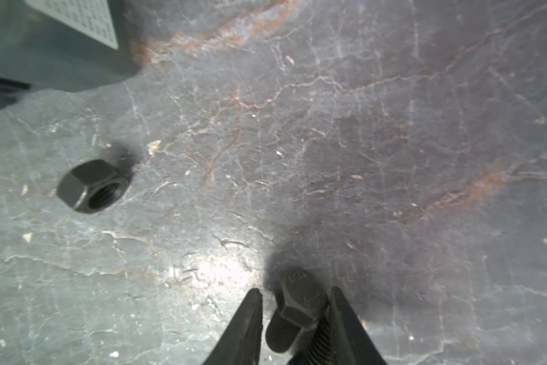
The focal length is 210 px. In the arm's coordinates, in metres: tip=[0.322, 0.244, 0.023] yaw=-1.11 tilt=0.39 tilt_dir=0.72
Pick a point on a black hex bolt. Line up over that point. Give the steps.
Black hex bolt: at (300, 300)
Going straight down, the gripper lands at: (293, 303)
Offset right in the image ≈ 0.004 m
Offset up in the image ≈ 0.004 m
Image right, in the arm's axes = (cos(yaw), sin(yaw)) = (cos(-1.11), sin(-1.11)) = (0.445, -0.896)
Image up, in the arm's axes = (-sin(yaw), cos(yaw)) = (0.896, 0.445)
Move = offset right × image right + offset up × image up = 0.004 × (0.445, -0.896) + 0.004 × (0.896, 0.445) = (0.005, -0.002) m
New position = tip + move = (0.322, 0.244) + (0.005, -0.002) = (0.327, 0.242) m
Distance to move = √(0.005² + (-0.002)²) = 0.005 m
Lined up before the move (within 0.02 m)? 0.005 < 0.02, so yes
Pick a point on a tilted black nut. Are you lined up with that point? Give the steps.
Tilted black nut: at (92, 185)
Going straight down, the gripper lands at: (293, 303)
Offset right in the image ≈ -0.082 m
Offset up in the image ≈ 0.049 m
Image right, in the arm's axes = (cos(yaw), sin(yaw)) = (cos(-1.11), sin(-1.11)) = (0.445, -0.896)
Image up, in the arm's axes = (-sin(yaw), cos(yaw)) = (0.896, 0.445)
Move = offset right × image right + offset up × image up = -0.082 × (0.445, -0.896) + 0.049 × (0.896, 0.445) = (0.007, 0.095) m
New position = tip + move = (0.322, 0.244) + (0.007, 0.095) = (0.329, 0.339) m
Distance to move = √(0.007² + 0.095²) = 0.095 m
Lined up (within 0.02 m)? 0.095 ≥ 0.02, so no
